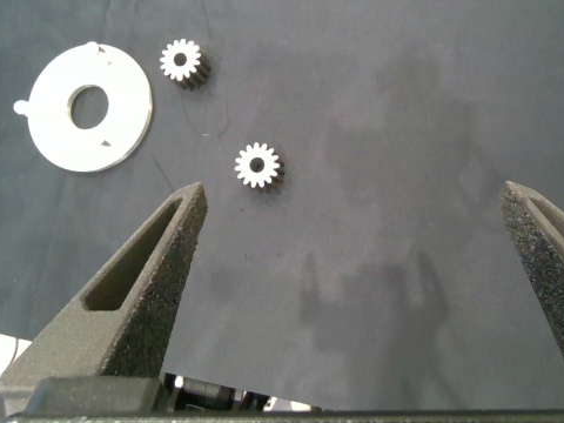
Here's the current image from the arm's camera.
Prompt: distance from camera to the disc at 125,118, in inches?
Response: Its depth is about 16.1 in.

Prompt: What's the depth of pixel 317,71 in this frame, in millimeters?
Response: Estimated at 377 mm.

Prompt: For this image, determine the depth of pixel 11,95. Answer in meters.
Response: Depth: 0.452 m.

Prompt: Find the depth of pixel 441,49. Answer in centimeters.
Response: That's 35.2 cm.

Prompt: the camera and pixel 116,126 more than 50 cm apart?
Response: no

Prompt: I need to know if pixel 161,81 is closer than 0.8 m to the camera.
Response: yes

